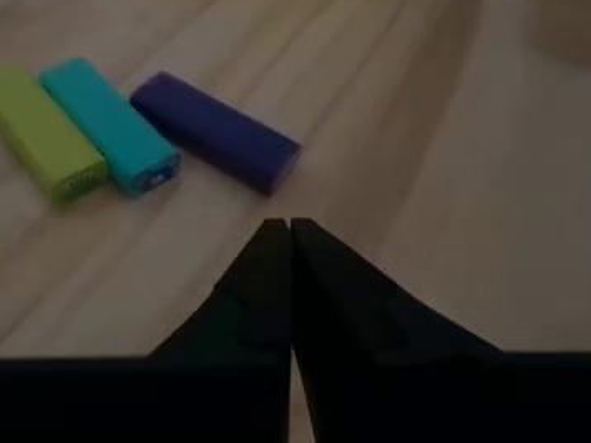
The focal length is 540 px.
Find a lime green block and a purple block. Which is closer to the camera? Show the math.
Lime green block: pixel (65, 163), depth ≈ 20.8 cm
Purple block: pixel (206, 126), depth ≈ 22.9 cm
Comparison: 20.8 < 22.9
Closer: lime green block
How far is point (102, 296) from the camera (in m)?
0.19
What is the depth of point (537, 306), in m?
0.20
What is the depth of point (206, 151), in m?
0.23
